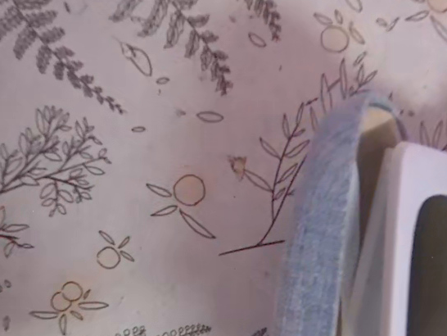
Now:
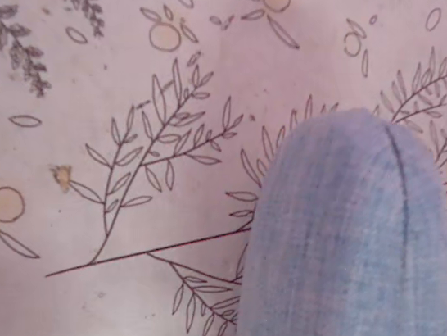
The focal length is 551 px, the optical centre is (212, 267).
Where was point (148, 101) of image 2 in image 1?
[316, 98]
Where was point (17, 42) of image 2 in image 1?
[207, 47]
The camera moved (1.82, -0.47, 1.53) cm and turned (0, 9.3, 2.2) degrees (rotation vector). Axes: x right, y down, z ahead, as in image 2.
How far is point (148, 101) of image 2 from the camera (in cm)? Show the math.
Match in image 1: (316, 98)
Lens distortion: small, but non-square pixels can throw off triangulation
Depth ≈ 14.0 cm
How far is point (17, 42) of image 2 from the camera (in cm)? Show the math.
Match in image 1: (207, 47)
Lens distortion: small, but non-square pixels can throw off triangulation
Depth ≈ 12.8 cm
